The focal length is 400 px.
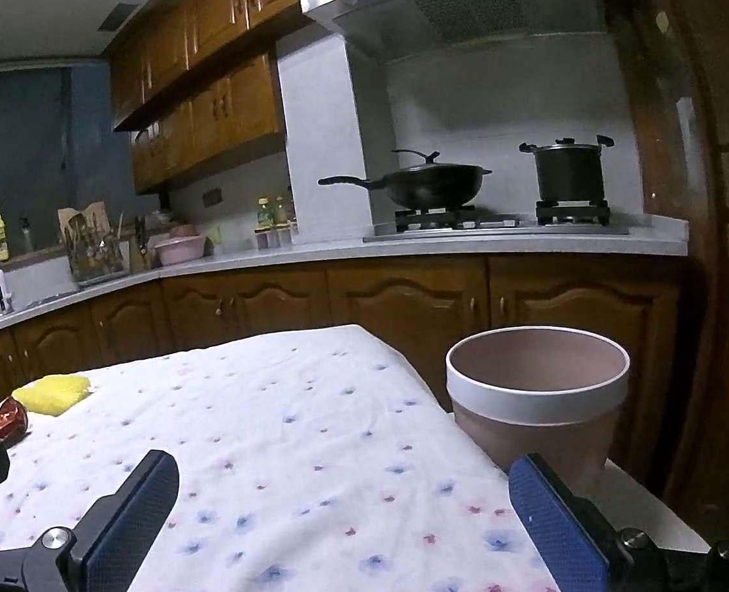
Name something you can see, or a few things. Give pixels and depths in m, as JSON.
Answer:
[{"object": "cloth", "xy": [53, 393], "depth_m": 0.441}, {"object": "bin", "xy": [537, 396], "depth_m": 0.299}]

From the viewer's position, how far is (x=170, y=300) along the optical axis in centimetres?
155.1

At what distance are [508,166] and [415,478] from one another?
51.05 inches

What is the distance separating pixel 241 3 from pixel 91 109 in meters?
1.270

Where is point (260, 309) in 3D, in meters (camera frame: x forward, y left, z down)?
(1.274, 0.341, 0.041)

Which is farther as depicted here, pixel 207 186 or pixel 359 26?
pixel 207 186

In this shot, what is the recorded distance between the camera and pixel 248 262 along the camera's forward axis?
49.38 inches

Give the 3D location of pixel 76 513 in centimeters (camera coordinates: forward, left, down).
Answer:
(21.3, 22.4, 16.4)

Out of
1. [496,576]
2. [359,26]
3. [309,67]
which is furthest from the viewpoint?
[309,67]

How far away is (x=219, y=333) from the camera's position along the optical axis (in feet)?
4.604

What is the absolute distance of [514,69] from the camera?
3.884 feet

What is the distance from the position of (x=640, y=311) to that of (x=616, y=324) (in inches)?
2.54

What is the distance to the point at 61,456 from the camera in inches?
11.67

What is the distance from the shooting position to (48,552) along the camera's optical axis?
0.153ft

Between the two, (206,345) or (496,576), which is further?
(206,345)

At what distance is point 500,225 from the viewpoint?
1007 millimetres

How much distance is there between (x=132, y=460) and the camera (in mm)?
296

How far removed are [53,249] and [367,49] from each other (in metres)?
1.691
